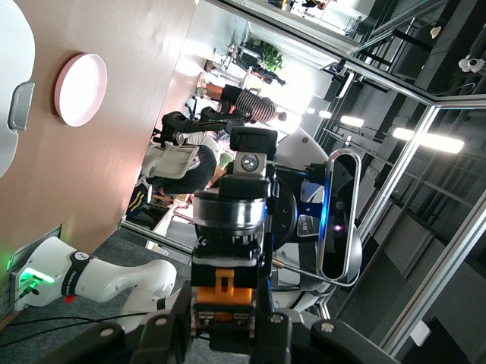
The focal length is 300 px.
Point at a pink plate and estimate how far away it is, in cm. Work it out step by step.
Position in the image: (80, 90)
Endpoints: (68, 124), (92, 54)
Span in the image = √((92 − 68)² + (124 − 54)²) = 74 px
True span ≈ 18.4 cm
Distance = focal length × true span / span in the image = 300 × 18.4 / 74 = 74.6 cm
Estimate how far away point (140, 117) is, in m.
1.227
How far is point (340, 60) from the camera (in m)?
1.283
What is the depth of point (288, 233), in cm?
27.4
